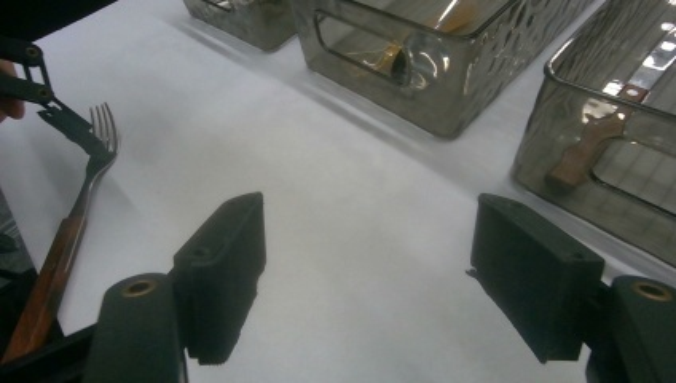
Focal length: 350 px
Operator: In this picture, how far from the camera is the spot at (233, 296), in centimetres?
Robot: 7.5 centimetres
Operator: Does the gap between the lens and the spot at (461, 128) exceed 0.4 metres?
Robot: No
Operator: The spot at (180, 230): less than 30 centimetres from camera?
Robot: Yes
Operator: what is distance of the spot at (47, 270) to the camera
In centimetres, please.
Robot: 21.5 centimetres
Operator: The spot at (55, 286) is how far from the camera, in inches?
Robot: 8.3 inches
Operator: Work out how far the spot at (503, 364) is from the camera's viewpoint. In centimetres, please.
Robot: 15.6 centimetres
